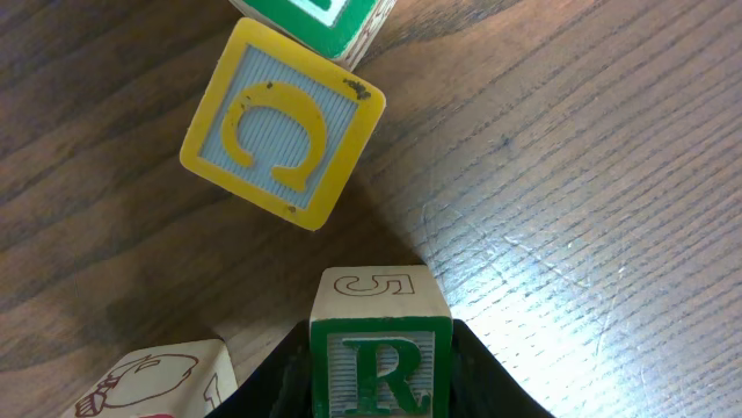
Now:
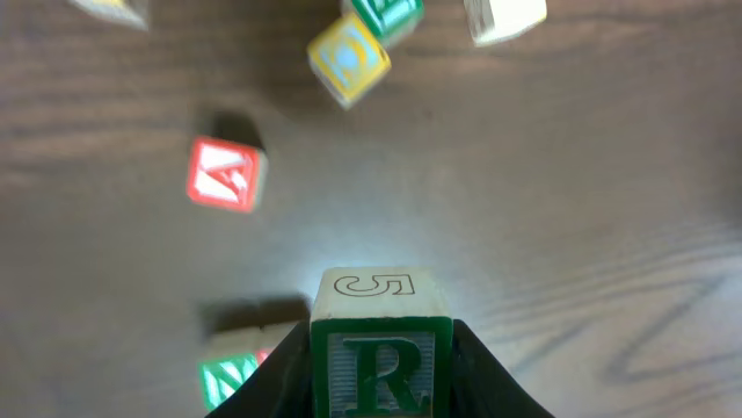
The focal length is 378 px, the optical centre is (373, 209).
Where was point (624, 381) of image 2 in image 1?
out of view
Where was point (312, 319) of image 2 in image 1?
on the gripper
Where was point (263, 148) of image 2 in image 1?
[215, 333]
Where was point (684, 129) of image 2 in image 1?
out of view
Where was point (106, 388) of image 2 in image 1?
out of view
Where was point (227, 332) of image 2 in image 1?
out of view
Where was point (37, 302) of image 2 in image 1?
out of view
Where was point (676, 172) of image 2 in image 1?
out of view
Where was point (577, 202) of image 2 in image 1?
out of view
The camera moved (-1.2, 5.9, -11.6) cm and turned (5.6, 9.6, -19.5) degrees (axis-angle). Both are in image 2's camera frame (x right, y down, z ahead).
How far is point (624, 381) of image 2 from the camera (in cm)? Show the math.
In image 1: out of view, so can't triangulate
Estimated depth ≈ 27.0 cm
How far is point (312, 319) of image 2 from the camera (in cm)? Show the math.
In image 1: it moves with the camera, so can't triangulate
Estimated depth ≈ 7.5 cm
